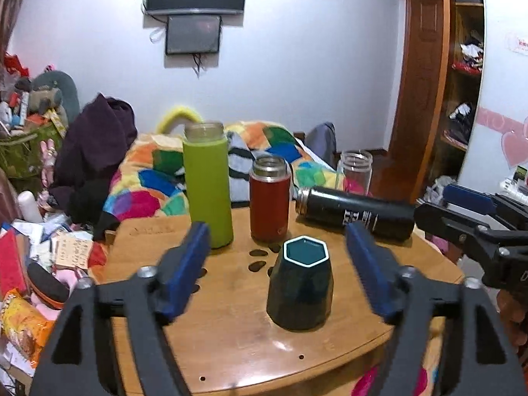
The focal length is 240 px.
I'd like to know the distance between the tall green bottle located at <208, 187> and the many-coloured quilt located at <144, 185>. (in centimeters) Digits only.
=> 48.3
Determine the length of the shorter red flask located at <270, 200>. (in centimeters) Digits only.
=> 13.7
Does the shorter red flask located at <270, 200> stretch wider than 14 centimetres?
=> no
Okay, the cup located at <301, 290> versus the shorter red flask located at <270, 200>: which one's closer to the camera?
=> cup
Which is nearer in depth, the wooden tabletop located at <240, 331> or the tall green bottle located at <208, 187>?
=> wooden tabletop
